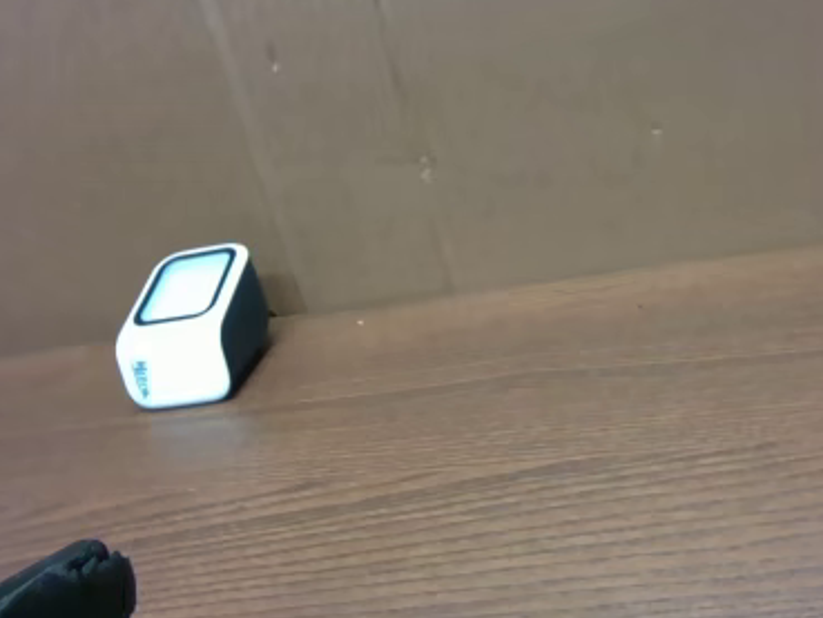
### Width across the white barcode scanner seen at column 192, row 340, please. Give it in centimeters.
~11.5 cm

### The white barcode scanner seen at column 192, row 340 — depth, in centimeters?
~54.3 cm

